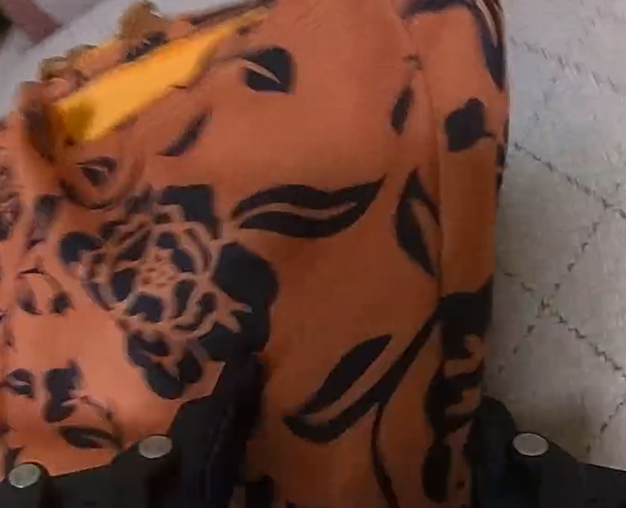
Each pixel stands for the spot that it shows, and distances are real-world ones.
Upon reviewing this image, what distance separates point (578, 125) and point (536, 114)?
1.5cm

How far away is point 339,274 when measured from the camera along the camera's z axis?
0.337 feet

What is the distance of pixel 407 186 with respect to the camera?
100 mm

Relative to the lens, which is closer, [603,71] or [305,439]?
[305,439]

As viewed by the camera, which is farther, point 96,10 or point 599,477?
point 96,10

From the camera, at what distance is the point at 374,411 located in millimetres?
91

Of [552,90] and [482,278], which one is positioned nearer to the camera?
[482,278]

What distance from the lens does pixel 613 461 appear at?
0.090 meters

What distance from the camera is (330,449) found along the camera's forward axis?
0.301ft

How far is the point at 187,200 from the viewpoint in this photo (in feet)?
0.430

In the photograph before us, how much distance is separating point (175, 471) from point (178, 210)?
0.078m

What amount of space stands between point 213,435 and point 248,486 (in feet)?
0.067

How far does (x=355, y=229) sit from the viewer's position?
0.104 metres

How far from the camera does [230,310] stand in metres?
0.114

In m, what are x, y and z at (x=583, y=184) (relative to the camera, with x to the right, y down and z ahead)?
(0.078, -0.020, 0.116)

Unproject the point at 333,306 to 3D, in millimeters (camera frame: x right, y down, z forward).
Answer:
(4, 12, 101)

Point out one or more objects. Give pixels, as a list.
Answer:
- yellow tag (136, 93)

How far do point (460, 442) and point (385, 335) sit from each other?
29 mm
